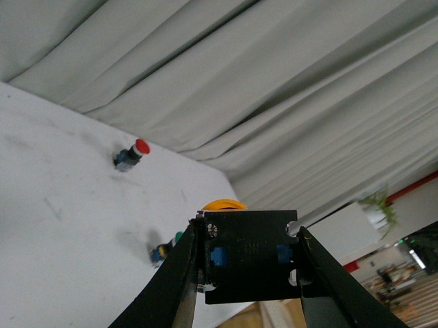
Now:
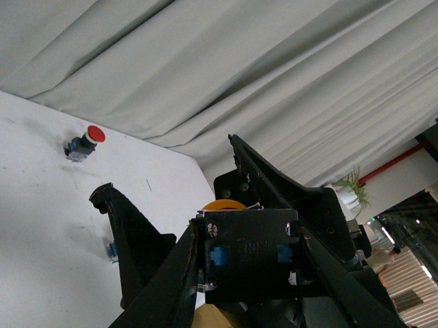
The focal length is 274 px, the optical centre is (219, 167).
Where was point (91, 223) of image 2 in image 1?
[136, 230]
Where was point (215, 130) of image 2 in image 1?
[245, 145]
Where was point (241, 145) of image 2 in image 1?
moved
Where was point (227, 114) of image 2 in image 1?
[258, 130]
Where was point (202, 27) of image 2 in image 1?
[243, 50]
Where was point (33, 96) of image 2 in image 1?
[88, 111]
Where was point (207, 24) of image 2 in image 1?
[248, 47]
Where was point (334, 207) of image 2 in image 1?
moved
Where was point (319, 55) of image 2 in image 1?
[351, 75]
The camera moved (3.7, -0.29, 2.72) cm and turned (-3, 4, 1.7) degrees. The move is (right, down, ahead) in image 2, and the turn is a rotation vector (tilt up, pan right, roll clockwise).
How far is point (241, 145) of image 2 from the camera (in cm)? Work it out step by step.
In image 1: it moved, so can't triangulate
Estimated depth: about 18.2 cm
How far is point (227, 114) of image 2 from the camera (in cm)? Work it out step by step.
In image 1: (258, 130)
Lens distortion: small
Without the rotation = (258, 130) rotated by (3, -4, -1.7) degrees = (238, 115)
Shift in x = 238 - 227 = 11 px
Pixels from centre = 238 - 219 = 19 px
Depth = (focal length * move right - pixels from centre * move ahead) / shift = (274 * 3.7 - 19 * 2.72) / 11 = (1013.8 - 51.68) / 11 = 962.12 / 11 = 87.5 cm
